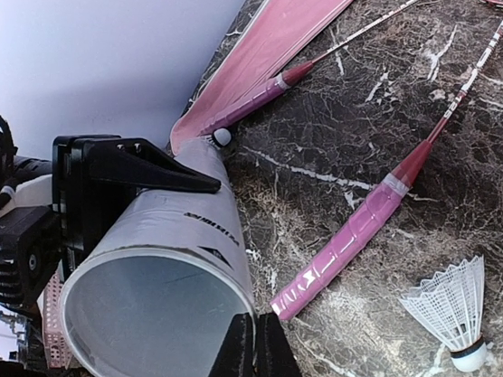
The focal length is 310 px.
side-to-side offset of the white shuttlecock near (446, 303) from fingertips
In centimeters, please. Answer: 11.8 cm to the right, roughly.
What distance separates the white shuttlecock near (446, 303) from the camera in centimeters? Answer: It's about 15.3 cm away.
